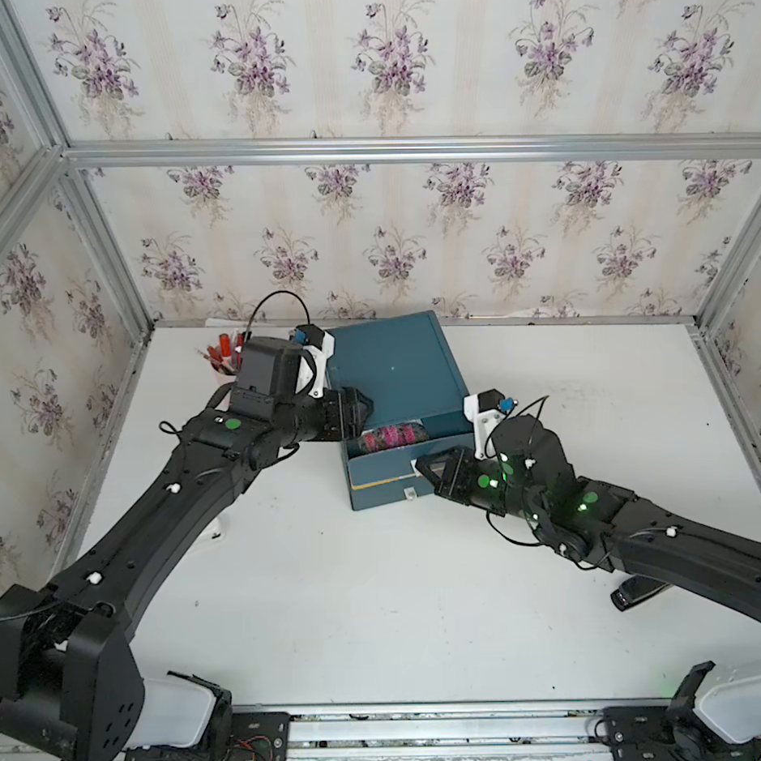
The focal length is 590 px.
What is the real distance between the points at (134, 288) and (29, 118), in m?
0.353
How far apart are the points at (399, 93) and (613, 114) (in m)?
0.346
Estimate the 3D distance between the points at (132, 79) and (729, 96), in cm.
92.0
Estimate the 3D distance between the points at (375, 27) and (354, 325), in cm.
42.9
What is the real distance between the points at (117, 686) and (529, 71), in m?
0.928
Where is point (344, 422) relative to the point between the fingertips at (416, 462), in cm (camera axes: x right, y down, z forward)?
-9.0, -5.9, -7.6
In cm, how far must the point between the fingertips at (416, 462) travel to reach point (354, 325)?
24.1
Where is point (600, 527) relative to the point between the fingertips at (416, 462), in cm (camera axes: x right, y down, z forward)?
17.6, 3.3, -21.5
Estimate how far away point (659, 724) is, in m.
0.756
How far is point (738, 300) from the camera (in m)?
1.179
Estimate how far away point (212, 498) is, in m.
0.534
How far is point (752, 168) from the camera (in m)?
1.016
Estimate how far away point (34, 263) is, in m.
0.918
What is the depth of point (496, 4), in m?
0.832
